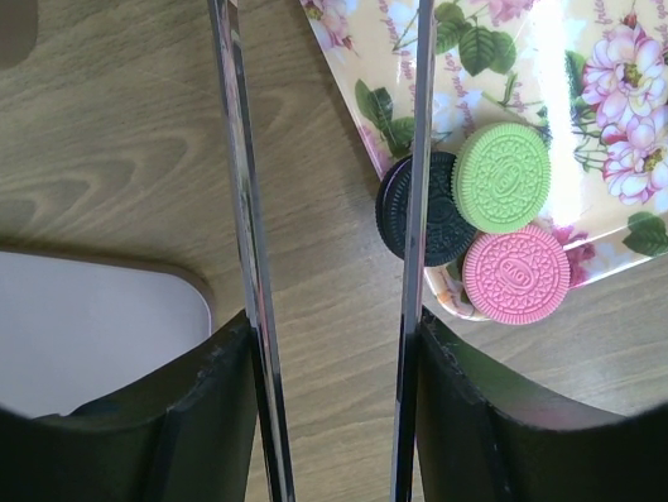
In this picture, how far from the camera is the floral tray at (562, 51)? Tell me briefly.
The depth of the floral tray at (562, 51) is 0.191 meters.

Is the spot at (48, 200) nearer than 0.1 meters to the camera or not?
No

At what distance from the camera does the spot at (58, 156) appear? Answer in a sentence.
The spot at (58, 156) has a depth from the camera of 0.216 meters.

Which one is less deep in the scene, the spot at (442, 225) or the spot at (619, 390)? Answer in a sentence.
In this photo, of the spot at (442, 225) and the spot at (619, 390), the one closer to the camera is the spot at (442, 225).

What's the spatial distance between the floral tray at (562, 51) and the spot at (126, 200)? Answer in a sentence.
The distance from the floral tray at (562, 51) to the spot at (126, 200) is 0.193 meters.

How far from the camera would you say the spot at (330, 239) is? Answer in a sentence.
Relative to the camera, the spot at (330, 239) sits at a depth of 0.228 meters.

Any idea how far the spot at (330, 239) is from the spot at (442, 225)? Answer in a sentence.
The distance from the spot at (330, 239) to the spot at (442, 225) is 0.055 meters.

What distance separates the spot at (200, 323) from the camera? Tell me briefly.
The depth at the spot at (200, 323) is 0.236 meters.

